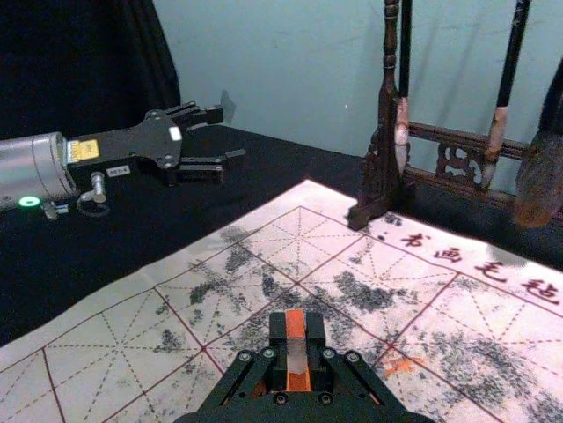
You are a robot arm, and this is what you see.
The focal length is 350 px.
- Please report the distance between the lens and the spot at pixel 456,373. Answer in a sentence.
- From the lens, the spot at pixel 456,373 is about 22.1 centimeters away.
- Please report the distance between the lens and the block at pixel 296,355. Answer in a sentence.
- From the lens, the block at pixel 296,355 is about 14.4 centimeters away.
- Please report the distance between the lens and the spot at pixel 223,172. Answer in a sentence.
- From the lens, the spot at pixel 223,172 is about 30.1 centimeters away.
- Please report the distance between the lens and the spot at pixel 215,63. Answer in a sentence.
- From the lens, the spot at pixel 215,63 is about 72.4 centimeters away.
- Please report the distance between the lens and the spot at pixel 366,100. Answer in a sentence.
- From the lens, the spot at pixel 366,100 is about 49.1 centimeters away.
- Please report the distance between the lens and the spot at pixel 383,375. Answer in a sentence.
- From the lens, the spot at pixel 383,375 is about 22.9 centimeters away.
